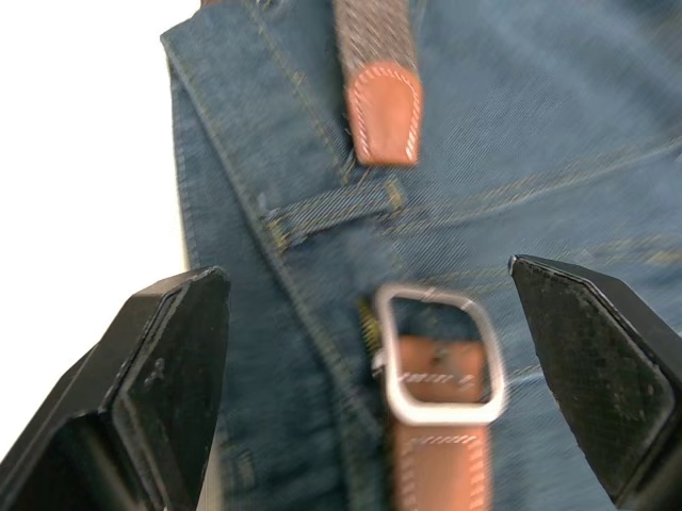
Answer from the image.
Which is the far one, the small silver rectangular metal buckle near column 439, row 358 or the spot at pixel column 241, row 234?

spot at pixel column 241, row 234

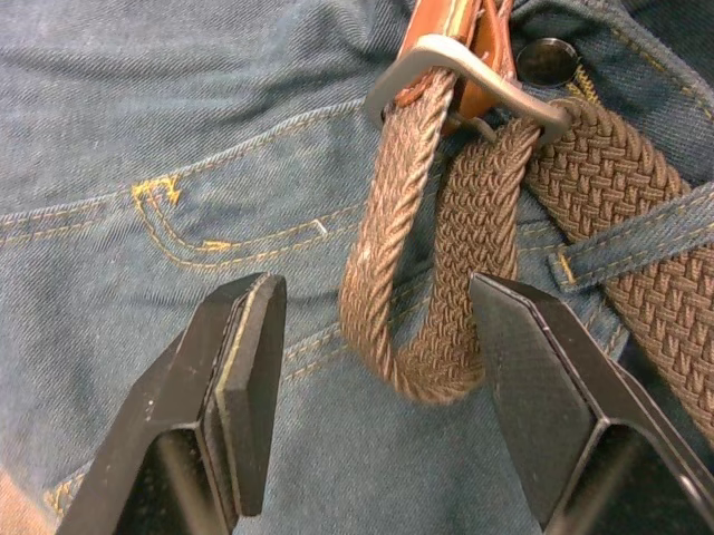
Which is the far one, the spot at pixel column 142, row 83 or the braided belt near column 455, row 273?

spot at pixel column 142, row 83

